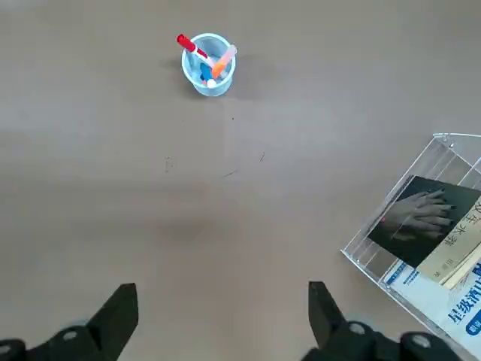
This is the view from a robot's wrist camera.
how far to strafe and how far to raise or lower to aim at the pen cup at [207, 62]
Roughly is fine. Left: 5cm; up: 22cm
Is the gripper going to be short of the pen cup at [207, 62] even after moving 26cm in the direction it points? Yes
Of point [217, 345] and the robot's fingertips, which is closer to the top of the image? The robot's fingertips
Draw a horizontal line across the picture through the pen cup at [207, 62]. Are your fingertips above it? No
